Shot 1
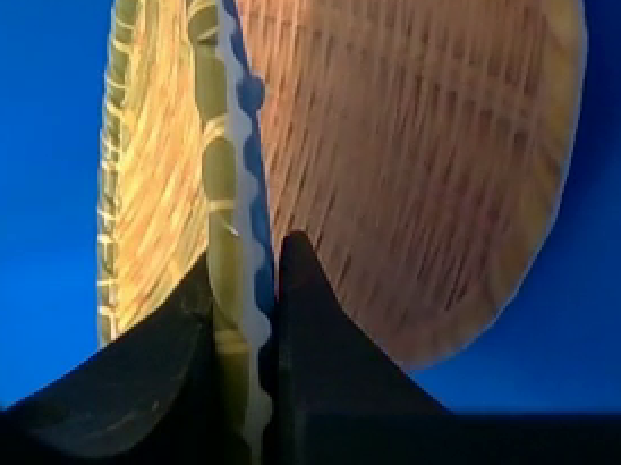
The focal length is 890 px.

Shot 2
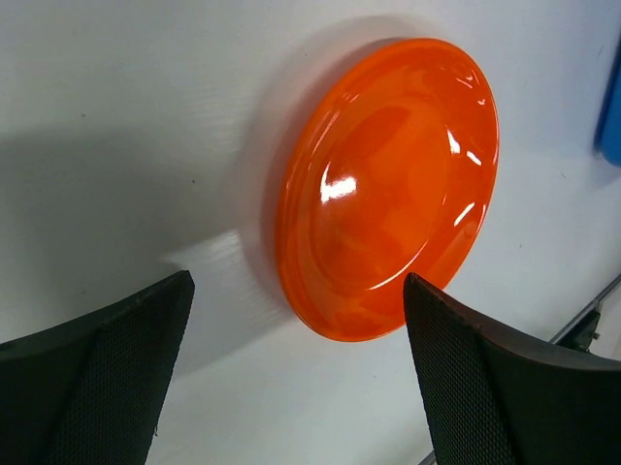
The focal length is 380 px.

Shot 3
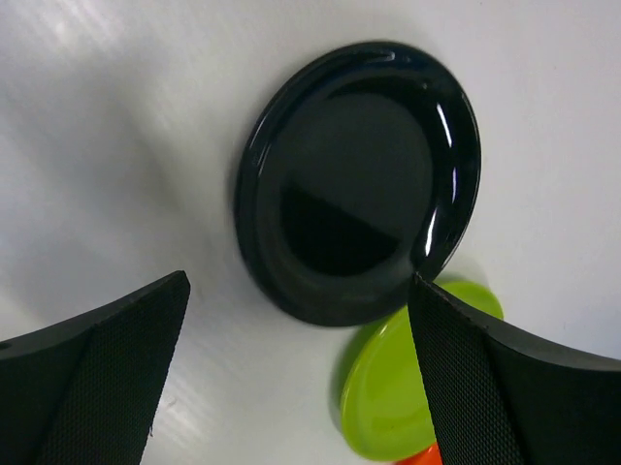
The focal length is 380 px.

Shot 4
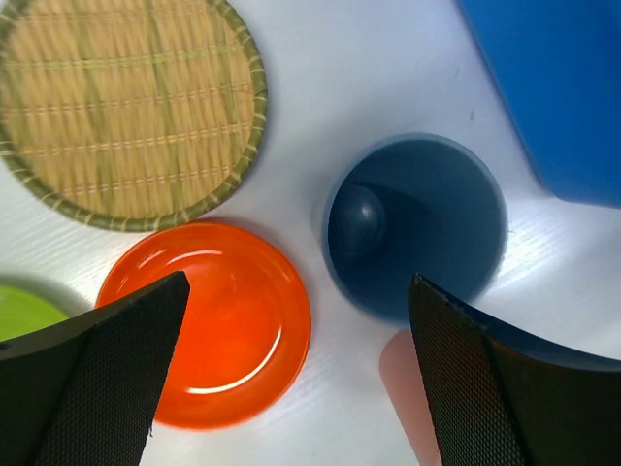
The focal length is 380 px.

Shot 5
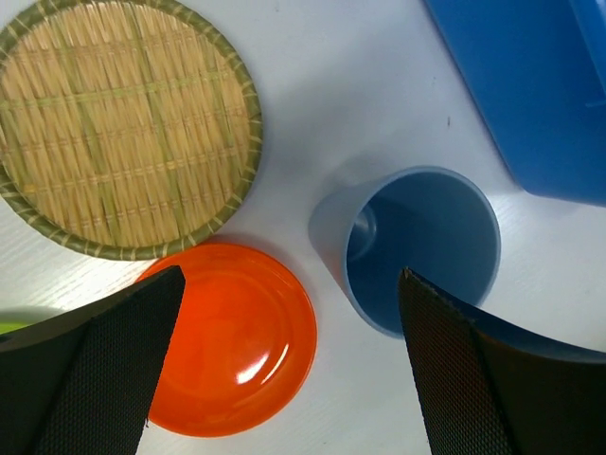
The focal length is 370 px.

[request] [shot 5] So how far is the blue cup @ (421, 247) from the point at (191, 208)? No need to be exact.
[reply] 162 mm
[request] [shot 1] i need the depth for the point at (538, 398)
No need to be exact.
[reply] 220 mm
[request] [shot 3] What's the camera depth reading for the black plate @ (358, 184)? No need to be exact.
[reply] 206 mm
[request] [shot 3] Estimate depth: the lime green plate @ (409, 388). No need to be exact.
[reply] 286 mm
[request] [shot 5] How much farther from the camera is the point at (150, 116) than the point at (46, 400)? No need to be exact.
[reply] 188 mm
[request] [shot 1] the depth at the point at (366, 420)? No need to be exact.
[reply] 35 mm
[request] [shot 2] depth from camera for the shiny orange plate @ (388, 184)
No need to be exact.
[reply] 191 mm
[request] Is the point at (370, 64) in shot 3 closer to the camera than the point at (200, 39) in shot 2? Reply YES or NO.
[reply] NO
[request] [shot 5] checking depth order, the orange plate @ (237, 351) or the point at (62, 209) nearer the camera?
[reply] the point at (62, 209)
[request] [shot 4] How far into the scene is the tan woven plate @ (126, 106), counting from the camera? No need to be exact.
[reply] 258 mm
